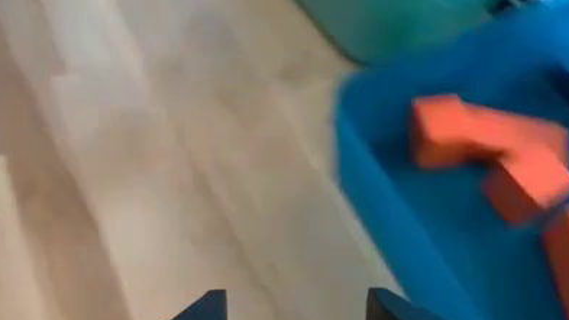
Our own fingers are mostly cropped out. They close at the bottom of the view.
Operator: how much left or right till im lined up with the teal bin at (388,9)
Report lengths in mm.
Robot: 64 to the right
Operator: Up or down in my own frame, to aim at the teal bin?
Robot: up
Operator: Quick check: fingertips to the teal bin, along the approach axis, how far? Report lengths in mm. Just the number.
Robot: 201
